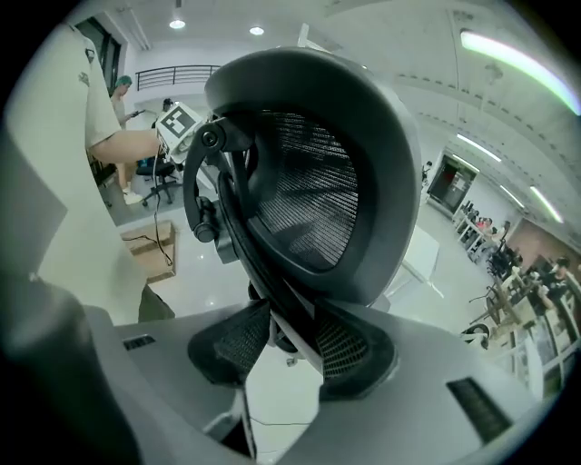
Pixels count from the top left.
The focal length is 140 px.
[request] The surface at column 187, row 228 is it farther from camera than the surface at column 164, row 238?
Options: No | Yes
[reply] Yes
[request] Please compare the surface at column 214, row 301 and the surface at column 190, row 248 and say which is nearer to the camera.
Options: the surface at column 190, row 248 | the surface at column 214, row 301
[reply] the surface at column 214, row 301
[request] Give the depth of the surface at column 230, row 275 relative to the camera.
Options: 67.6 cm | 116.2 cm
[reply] 116.2 cm
